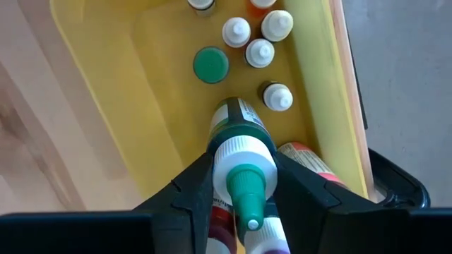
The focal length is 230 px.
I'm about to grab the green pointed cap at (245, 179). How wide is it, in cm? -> 1.2 cm.
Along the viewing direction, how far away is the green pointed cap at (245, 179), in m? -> 0.083 m.
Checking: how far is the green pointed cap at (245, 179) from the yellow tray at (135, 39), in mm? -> 144 mm.
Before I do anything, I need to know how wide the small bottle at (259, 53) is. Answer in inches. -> 0.7 in.
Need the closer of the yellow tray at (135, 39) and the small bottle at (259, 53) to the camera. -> The small bottle.
